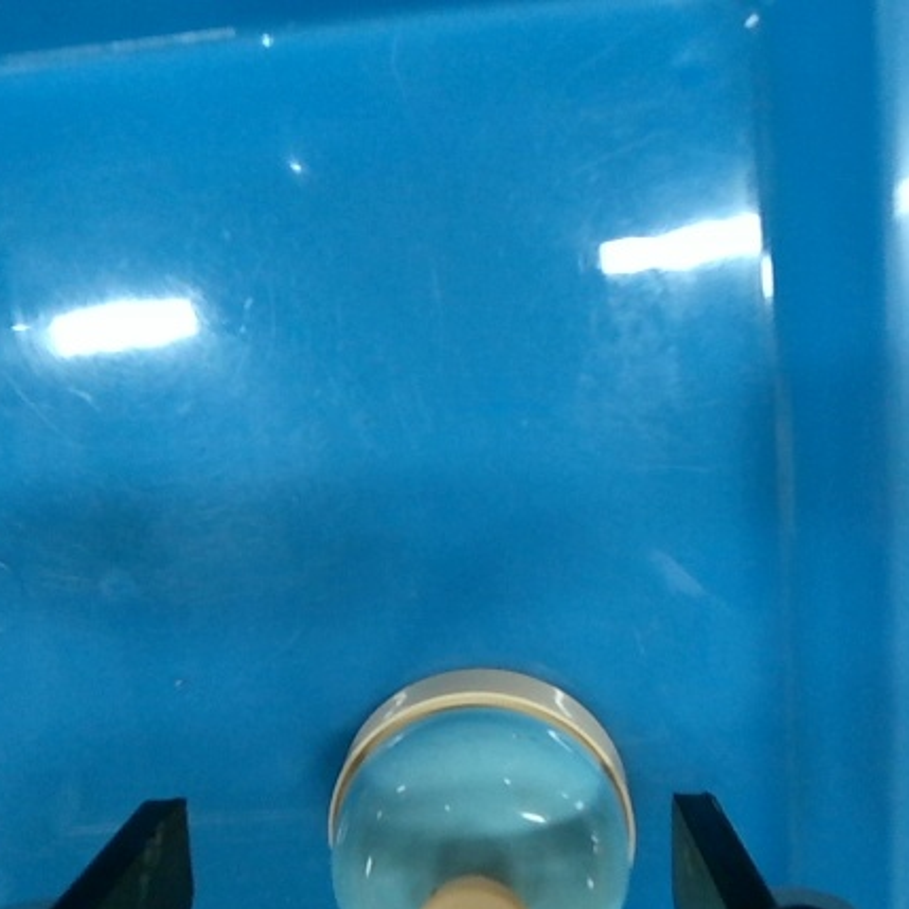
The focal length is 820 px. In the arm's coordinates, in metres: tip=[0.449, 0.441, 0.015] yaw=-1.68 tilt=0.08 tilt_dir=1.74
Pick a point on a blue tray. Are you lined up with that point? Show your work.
Blue tray: at (282, 365)
Where the gripper would land: (429, 810)
Error right in the image ≈ -0.030 m
Error up in the image ≈ 0.088 m
Image right, in the arm's axes = (cos(yaw), sin(yaw)) = (cos(-1.68), sin(-1.68)) = (-0.109, -0.994)
Image up, in the arm's axes = (-sin(yaw), cos(yaw)) = (0.994, -0.109)
Move = error right × image right + error up × image up = -0.030 × (-0.109, -0.994) + 0.088 × (0.994, -0.109) = (0.091, 0.020) m
New position = tip + move = (0.449, 0.441) + (0.091, 0.020) = (0.540, 0.461) m
Distance to move = √(0.091² + 0.020²) = 0.093 m
Lined up (within 0.02 m)? 0.093 ≥ 0.02, so no
